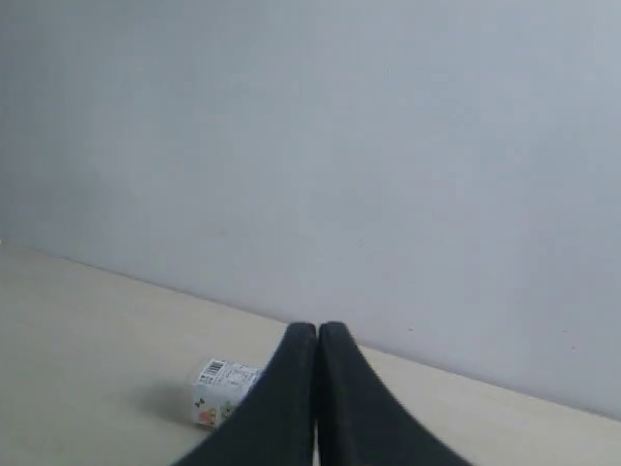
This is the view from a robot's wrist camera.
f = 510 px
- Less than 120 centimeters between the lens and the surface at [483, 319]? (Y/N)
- Y
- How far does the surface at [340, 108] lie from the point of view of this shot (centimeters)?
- Roughly 70.6 centimeters
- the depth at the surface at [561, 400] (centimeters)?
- Roughly 71.1 centimeters
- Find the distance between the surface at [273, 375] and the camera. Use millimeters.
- Roughly 90 millimeters
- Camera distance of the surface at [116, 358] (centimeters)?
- Roughly 69.9 centimeters
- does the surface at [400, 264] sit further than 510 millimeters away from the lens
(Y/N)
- Y
